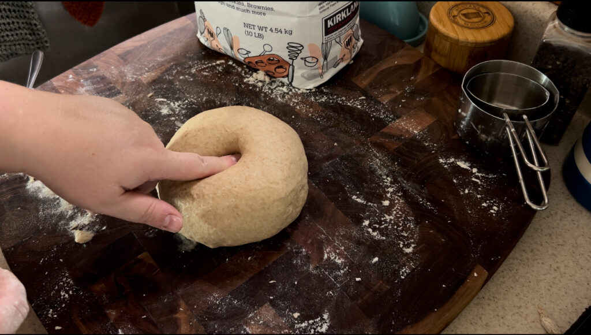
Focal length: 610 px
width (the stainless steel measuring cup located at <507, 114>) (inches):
3.7
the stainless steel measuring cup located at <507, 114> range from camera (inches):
20.6
